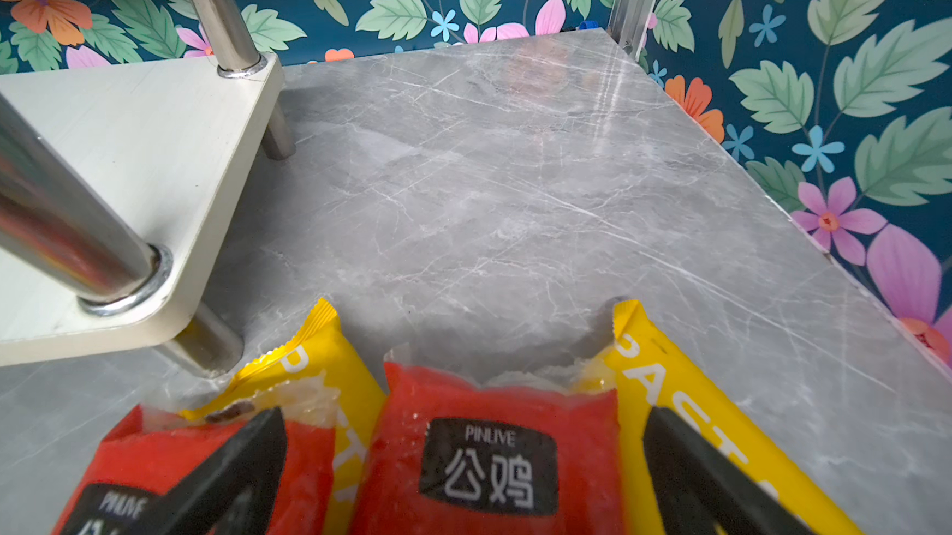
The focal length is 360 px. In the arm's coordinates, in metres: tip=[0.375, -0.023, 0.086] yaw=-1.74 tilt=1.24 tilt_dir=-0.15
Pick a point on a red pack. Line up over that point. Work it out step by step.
Red pack: at (487, 467)
Spot straight below the gripper: (462, 453)
Offset right in the picture ~ 0.008 m
Offset up in the picture ~ -0.004 m
Picture right, in the arm's axes = (cos(yaw), sin(yaw)) = (cos(-1.74), sin(-1.74)) = (-0.168, -0.986)
Picture up, in the arm's axes = (-sin(yaw), cos(yaw)) = (0.986, -0.168)
Move = offset right * picture right + offset up * picture up = 0.008 * (-0.168, -0.986) + (-0.004) * (0.986, -0.168) = (-0.005, -0.007) m
Goal = tip + move = (0.375, -0.023) + (-0.005, -0.007) = (0.370, -0.030) m
Length of the move = sqrt((-0.005)**2 + (-0.007)**2) = 0.009 m
Lined up already (within 0.02 m)? 0.009 < 0.02, so yes
